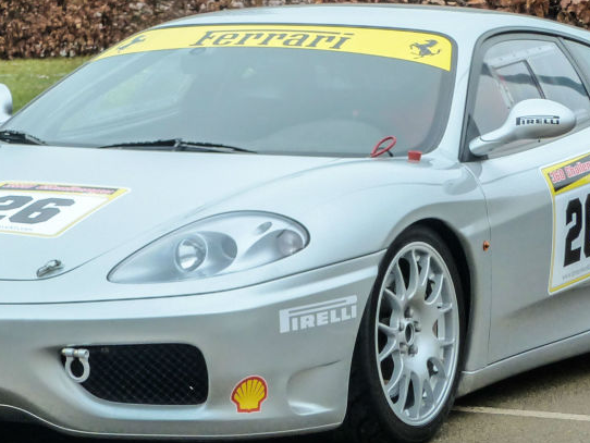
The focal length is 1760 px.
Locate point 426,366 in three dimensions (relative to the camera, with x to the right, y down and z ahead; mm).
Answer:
(410, 453, 5552)

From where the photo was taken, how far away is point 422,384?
18.2 feet

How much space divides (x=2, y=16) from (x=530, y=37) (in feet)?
48.0

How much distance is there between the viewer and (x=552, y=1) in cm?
954

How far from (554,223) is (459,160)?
1.63ft

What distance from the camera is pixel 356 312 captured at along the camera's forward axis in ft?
16.9

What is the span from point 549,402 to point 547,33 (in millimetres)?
1524

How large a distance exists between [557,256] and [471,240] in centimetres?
59

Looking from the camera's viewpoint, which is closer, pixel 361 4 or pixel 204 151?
pixel 204 151

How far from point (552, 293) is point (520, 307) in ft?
0.72

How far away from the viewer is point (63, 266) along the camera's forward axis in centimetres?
495

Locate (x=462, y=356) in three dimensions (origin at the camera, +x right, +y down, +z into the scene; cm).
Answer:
(54, 44, 576)

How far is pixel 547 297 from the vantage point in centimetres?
615

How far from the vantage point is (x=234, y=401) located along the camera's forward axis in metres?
4.92

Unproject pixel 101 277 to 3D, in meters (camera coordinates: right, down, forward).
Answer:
(-0.54, 0.16, 4.90)

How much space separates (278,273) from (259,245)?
0.12 meters

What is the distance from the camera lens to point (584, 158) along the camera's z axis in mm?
6473

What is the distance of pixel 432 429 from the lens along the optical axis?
5.59m

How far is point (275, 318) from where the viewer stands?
4.92m

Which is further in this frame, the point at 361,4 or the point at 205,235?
the point at 361,4
